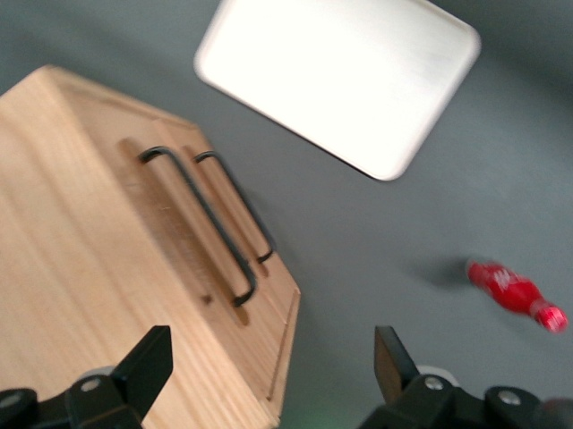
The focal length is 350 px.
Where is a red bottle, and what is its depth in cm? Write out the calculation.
Location: (512, 290)
Opposite edges: (508, 310), (525, 278)
Apparent size = √((525 − 508)² + (310 − 278)²) = 36 px
Physical size ≈ 5.2 cm
Depth = focal length × physical size / apparent size = 350 × 5.2 / 36 = 50.6 cm
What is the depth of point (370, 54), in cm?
54.6
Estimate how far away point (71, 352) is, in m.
0.283
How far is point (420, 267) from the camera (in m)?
0.586
